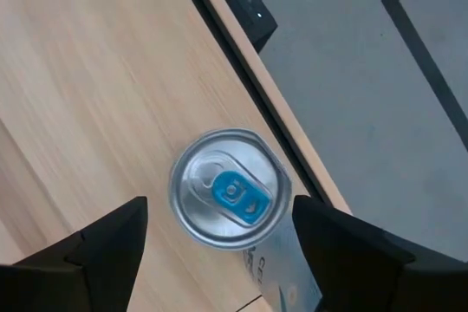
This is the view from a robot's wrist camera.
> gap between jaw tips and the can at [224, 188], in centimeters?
1
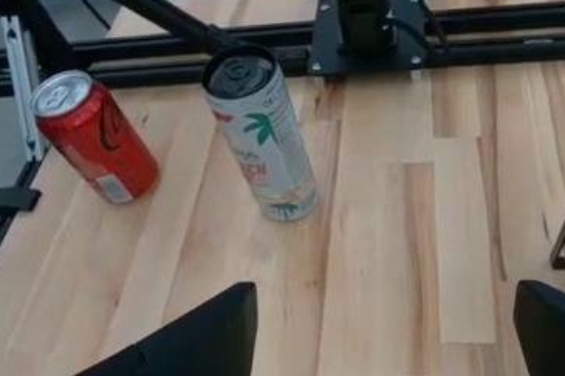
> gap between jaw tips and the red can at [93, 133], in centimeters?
41
